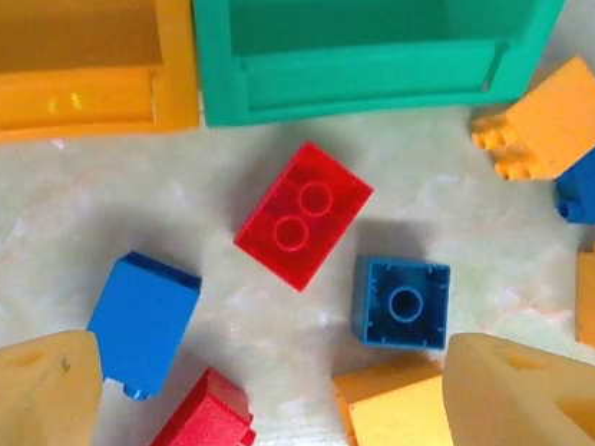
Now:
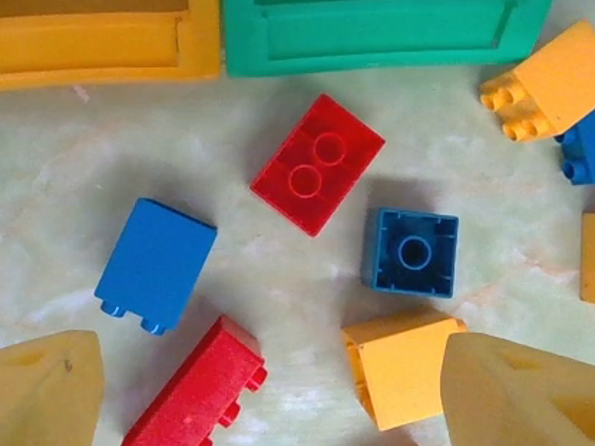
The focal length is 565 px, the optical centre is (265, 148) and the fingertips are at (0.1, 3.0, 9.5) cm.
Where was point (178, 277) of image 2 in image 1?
[161, 340]
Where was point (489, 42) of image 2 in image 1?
[480, 84]
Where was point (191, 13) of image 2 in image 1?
[165, 67]
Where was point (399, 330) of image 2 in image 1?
[390, 387]
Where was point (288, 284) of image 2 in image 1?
[276, 334]
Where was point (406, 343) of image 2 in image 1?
[398, 400]
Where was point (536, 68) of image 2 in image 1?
[529, 110]
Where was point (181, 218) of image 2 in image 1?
[162, 279]
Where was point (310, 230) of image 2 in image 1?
[297, 285]
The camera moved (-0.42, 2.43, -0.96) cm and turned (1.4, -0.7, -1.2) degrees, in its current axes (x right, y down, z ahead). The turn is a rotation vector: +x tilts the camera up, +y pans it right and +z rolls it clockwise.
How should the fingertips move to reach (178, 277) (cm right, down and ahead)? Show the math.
Match in image 1: (161, 340)
Lens distortion: small
Corrected for the turn = (161, 340) rotated by (-1.4, 0.7, 1.2) degrees = (163, 353)
Disparity in y = 353 − 277 = 76 px
Pixels from centre = 353 − 148 = 205 px
Depth = (focal length × move down − pixels from centre × move ahead) ÷ disparity = (565 × 2.43 − 205 × (-0.96)) ÷ 76 = (1372.95 − (-196.8)) ÷ 76 = 1569.75 ÷ 76 = 20.7 cm
Right of the camera = (x − centre x) × depth ÷ focal length = (178 − 265) × 20.7 ÷ 565 = -3.2 cm
Down from the camera = (y − centre y) × depth ÷ focal length = (277 − 148) × 20.7 ÷ 565 = 4.7 cm
Offset = (right, down, depth) − fingertips = (-3.2, 4.7, 20.7) − (0.1, 3.0, 9.5) = (-3.3, 1.7, 11.2) cm
Between the fingers? no
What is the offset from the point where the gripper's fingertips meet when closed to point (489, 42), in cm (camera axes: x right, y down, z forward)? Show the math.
Match in image 1: (480, 84)
Lens distortion: small
Corrected for the turn = (480, 84) rotated by (-1.4, 0.7, 1.2) degrees = (489, 102)
Disparity in y = 102 − 42 = 60 px
Pixels from centre = 102 − 148 = -46 px
Depth = (focal length × move down − pixels from centre × move ahead) ÷ disparity = (565 × 2.43 − (-46) × (-0.96)) ÷ 60 = (1372.95 − 44.16) ÷ 60 = 1328.79 ÷ 60 = 22.1 cm
Right of the camera = (x − centre x) × depth ÷ focal length = (489 − 265) × 22.1 ÷ 565 = 8.8 cm
Down from the camera = (y − centre y) × depth ÷ focal length = (42 − 148) × 22.1 ÷ 565 = -4.1 cm
Offset = (right, down, depth) − fingertips = (8.8, -4.1, 22.1) − (0.1, 3.0, 9.5) = (8.7, -7.1, 12.6) cm
Between the fingers? no
